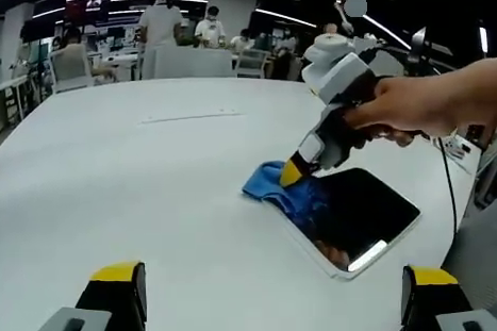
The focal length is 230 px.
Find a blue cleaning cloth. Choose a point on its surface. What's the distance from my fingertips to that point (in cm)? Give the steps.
Where the fingertips would meet: at (266, 265), depth ≈ 12.4 cm
Blue cleaning cloth: at (302, 199), depth ≈ 29.4 cm
Forward = object depth − fingertip depth = 29.4 − 12.4 = 17.0 cm
Right of the fingertips ≈ 4.5 cm
Down from the fingertips ≈ -2.3 cm
Straight-line distance = √(forward² + right² + down²) = √(17.0² + 4.5² + (-2.3)²) = 17.7 cm
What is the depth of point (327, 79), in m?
0.221
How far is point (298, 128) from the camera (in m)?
0.602
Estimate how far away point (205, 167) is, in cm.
36.4
